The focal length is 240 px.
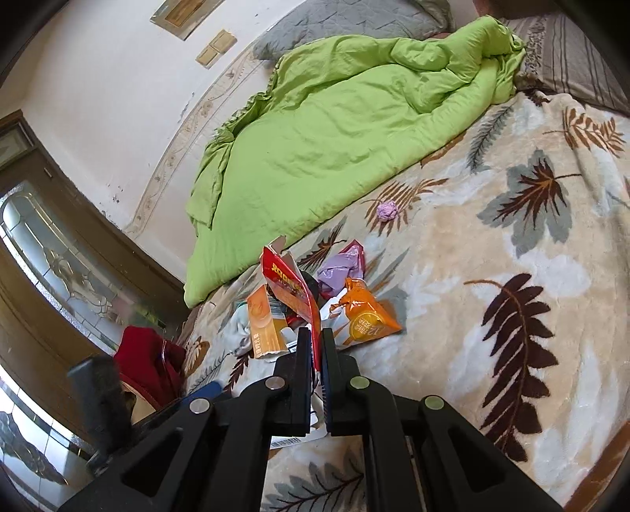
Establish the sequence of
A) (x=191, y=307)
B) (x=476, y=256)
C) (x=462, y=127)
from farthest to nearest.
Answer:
(x=191, y=307)
(x=462, y=127)
(x=476, y=256)

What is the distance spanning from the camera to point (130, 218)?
1.060 m

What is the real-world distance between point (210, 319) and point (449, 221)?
1.944ft

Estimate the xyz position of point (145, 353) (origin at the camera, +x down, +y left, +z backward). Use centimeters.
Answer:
(18.9, 38.7, -44.5)

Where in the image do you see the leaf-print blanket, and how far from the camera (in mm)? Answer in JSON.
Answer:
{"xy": [512, 276], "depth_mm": 145}

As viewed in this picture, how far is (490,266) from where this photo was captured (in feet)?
0.553

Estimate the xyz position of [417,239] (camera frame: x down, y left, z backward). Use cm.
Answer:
(-3.7, -12.0, -25.2)

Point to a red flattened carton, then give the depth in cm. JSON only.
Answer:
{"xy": [289, 288], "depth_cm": 13.4}

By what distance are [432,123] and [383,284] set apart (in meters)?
0.339

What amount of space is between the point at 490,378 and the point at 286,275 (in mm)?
148

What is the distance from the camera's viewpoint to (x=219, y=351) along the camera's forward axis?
17.88 inches

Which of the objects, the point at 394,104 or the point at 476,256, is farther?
the point at 394,104

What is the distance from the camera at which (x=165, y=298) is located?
1.095 m

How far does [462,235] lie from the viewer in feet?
0.706

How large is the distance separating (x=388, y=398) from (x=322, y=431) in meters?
0.152

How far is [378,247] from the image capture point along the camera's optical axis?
0.315 m

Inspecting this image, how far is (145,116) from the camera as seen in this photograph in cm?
72.4

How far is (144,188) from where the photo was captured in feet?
3.114

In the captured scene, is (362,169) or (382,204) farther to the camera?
(362,169)
